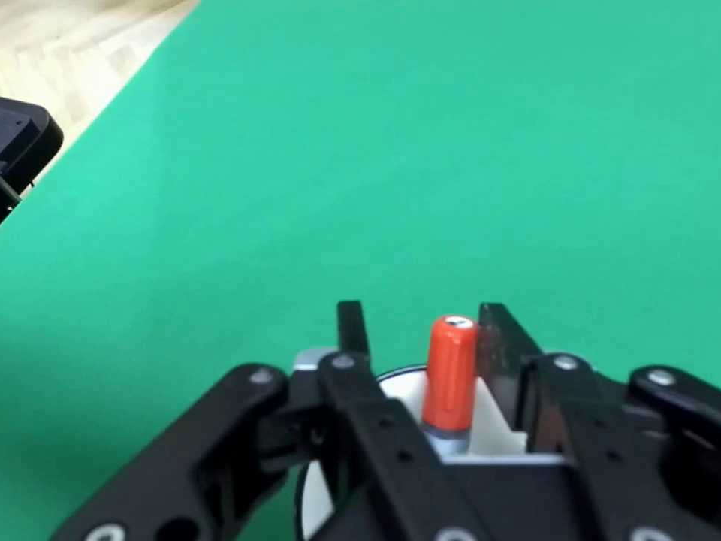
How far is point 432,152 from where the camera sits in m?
0.369

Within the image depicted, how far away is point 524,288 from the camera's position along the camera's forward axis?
0.305 m

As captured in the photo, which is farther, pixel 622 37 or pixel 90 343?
pixel 622 37

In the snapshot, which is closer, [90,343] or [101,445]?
[101,445]

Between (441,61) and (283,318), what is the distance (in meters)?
0.235

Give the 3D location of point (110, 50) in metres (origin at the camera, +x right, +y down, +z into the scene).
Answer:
(-0.888, -0.781, 1.909)

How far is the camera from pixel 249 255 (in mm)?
343

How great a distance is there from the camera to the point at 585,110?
1.209 ft

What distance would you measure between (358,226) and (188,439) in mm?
256

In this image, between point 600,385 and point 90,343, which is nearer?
point 600,385

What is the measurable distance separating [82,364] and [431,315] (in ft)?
0.671

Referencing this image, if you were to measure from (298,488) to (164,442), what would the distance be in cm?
10.1

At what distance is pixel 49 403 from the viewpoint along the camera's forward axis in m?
0.304

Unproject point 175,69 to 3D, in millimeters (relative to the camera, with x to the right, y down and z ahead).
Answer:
(-159, -172, 464)

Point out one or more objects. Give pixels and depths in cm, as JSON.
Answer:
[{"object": "red marker", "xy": [450, 376], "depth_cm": 16.6}]

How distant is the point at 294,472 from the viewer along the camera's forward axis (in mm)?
262

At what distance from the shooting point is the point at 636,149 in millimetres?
344

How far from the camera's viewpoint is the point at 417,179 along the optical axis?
0.357 m
